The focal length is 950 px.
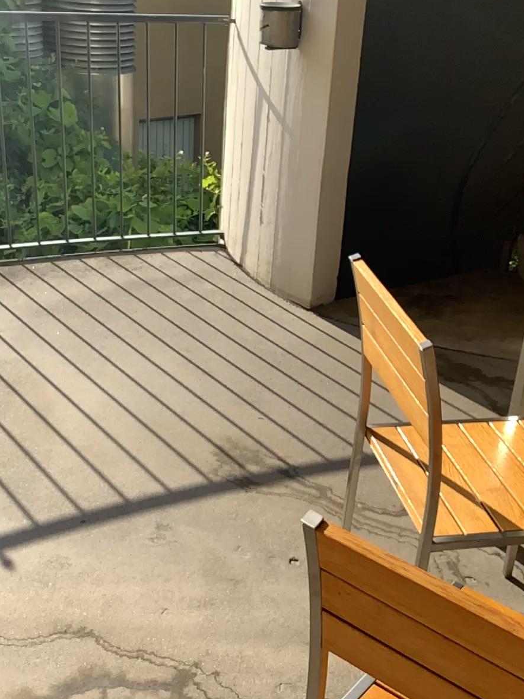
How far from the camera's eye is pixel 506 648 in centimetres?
97

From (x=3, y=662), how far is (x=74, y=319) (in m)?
1.83

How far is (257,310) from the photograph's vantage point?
3.84m

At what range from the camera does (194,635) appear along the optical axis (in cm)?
212

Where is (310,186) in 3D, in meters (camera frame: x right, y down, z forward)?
(0.19, -0.64, 3.75)

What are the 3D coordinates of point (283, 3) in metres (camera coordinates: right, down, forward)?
(0.08, -1.33, 3.68)

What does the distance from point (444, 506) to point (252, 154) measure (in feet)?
8.44

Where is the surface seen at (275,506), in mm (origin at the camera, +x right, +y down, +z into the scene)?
(36, 434, 2622)

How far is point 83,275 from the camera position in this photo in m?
4.11

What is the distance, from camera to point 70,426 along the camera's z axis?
9.64ft

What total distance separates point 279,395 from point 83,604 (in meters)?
1.20

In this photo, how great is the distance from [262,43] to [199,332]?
1239 mm

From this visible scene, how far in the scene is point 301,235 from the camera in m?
3.86

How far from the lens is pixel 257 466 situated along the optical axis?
2805mm

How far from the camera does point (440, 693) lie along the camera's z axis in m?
1.10

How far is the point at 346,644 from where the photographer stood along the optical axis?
117 centimetres
